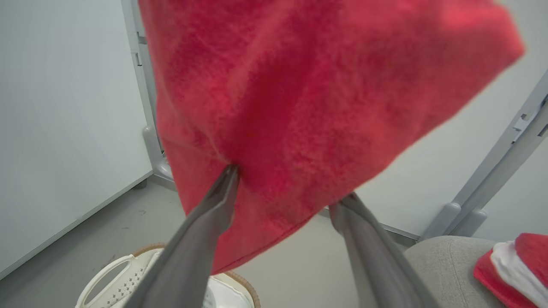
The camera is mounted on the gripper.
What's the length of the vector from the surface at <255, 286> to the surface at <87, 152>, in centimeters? Straight line: 55.8 centimeters.
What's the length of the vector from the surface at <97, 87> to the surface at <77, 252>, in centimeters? Straight line: 45.7 centimeters.
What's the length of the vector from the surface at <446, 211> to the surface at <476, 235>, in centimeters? Straight line: 13.0 centimeters.
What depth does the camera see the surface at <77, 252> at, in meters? About 0.557 meters from the camera.
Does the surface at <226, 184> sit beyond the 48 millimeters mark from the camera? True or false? True
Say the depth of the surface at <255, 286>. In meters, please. About 0.544 meters.
